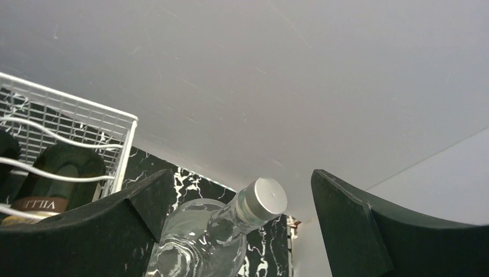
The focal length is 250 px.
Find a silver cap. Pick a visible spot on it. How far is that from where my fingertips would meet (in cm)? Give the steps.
Where the fingertips would meet: pixel (241, 173), depth: about 14.9 cm
Silver cap: pixel (265, 193), depth: about 19.1 cm
Forward = object depth - fingertip depth = 19.1 - 14.9 = 4.2 cm
Right of the fingertips: about 1.8 cm
Down from the fingertips: about 2.1 cm
Total distance = sqrt(forward^2 + right^2 + down^2) = sqrt(4.2^2 + 1.8^2 + 2.1^2) = 5.0 cm
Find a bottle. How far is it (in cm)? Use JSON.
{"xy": [200, 249], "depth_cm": 24.1}
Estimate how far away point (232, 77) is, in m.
0.348
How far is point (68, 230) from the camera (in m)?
0.061
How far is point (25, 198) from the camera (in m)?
0.241
